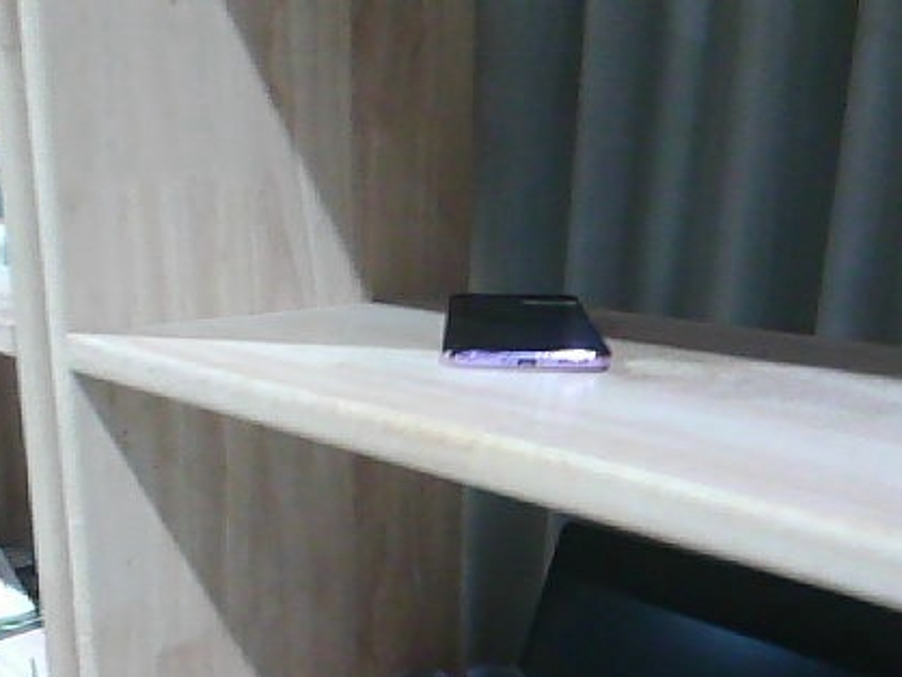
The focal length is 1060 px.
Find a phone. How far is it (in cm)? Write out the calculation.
Pixel: (525, 333)
Opposite edges: (445, 329), (598, 334)
Span in the image = √((598 - 445)² + (334 - 329)²) = 153 px
Physical span ≈ 7.4 cm
Depth = focal length × physical span / span in the image = 1060 × 7.4 / 153 = 51.3 cm
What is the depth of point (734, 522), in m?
0.291
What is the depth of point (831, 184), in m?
0.618
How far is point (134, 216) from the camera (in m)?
0.520
